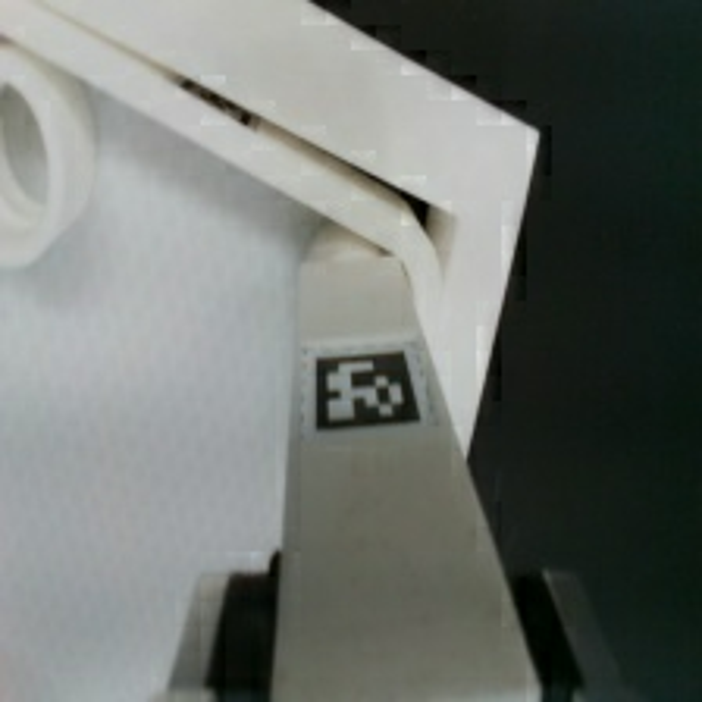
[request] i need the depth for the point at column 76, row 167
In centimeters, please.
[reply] It's roughly 14.9 cm from the lens.
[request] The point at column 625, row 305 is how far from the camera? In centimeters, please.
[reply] Estimated at 19.9 cm.
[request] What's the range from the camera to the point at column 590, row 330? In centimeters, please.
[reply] It's roughly 19.9 cm from the lens.
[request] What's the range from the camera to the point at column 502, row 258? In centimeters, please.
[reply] I'd estimate 16.0 cm.
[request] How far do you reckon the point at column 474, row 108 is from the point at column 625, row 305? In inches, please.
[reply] It's about 3.6 in.
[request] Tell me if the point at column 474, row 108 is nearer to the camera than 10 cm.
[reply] Nope.
